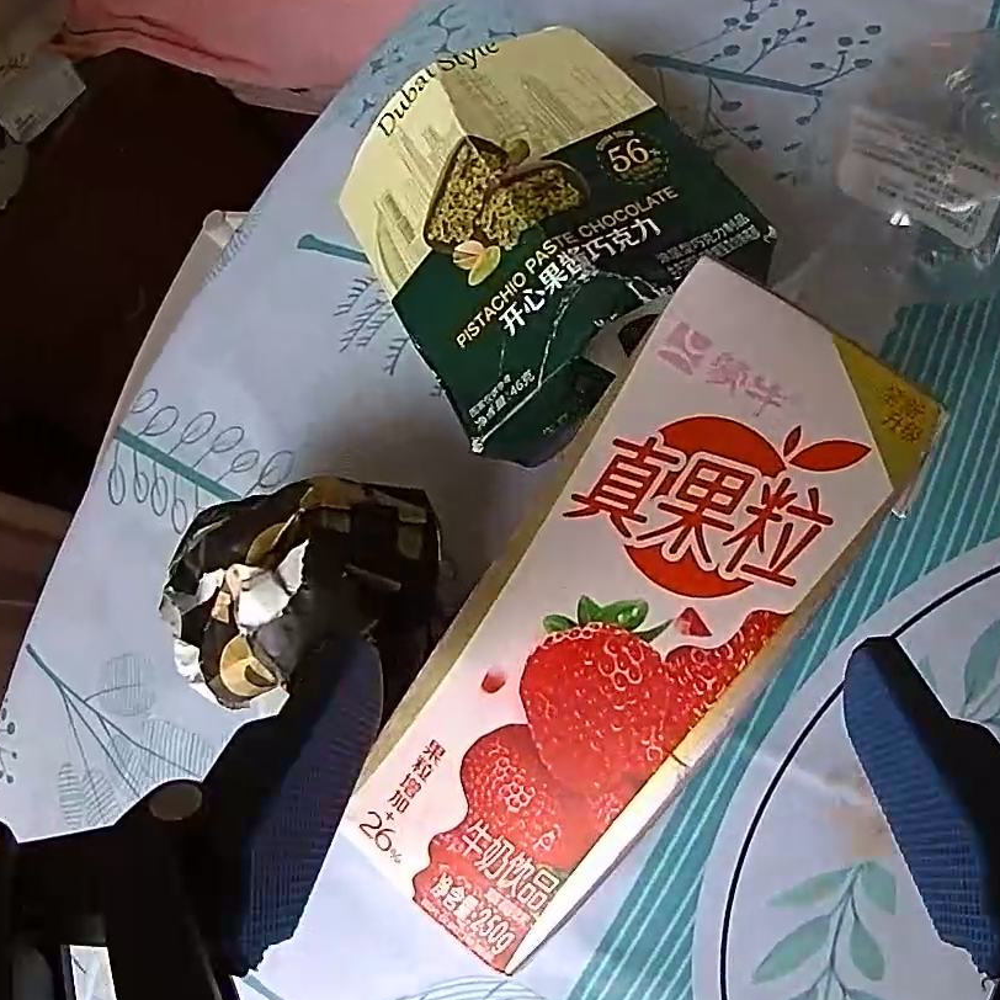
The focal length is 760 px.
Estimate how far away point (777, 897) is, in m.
0.158
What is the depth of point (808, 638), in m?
0.175
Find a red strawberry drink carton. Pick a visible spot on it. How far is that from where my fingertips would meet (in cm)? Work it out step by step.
Where the fingertips would meet: pixel (604, 657), depth ~ 13.1 cm
Red strawberry drink carton: pixel (750, 445), depth ~ 13.1 cm
Forward = object depth - fingertip depth = 13.1 - 13.1 = 0.0 cm
Right of the fingertips ~ 2.5 cm
Down from the fingertips ~ -3.7 cm
Total distance = sqrt(forward**2 + right**2 + down**2) = sqrt(0.0**2 + 2.5**2 + (-3.7)**2) = 4.5 cm
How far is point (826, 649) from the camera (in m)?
0.174
